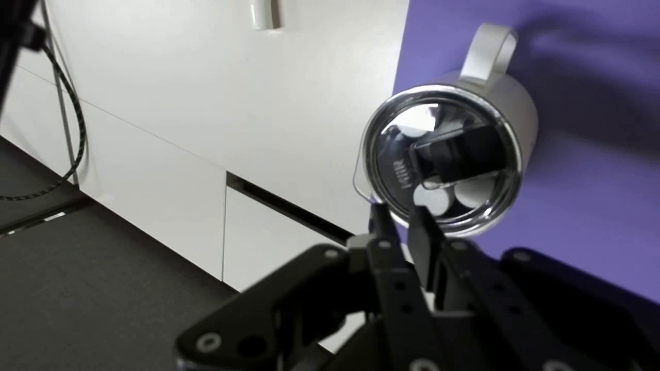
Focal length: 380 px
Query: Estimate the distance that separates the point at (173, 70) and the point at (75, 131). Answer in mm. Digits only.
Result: 282
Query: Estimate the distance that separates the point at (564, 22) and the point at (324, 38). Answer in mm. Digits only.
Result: 174
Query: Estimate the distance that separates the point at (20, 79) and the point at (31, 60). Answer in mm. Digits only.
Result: 67
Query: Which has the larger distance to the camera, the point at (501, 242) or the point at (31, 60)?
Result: point at (31, 60)
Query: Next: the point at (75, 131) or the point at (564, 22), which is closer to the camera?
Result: point at (564, 22)
